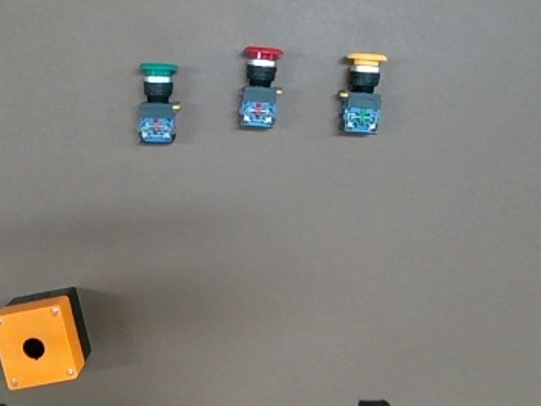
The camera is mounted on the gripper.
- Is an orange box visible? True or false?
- true
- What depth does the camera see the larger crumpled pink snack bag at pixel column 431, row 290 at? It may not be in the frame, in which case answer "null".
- null
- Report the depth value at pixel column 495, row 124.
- 63 centimetres
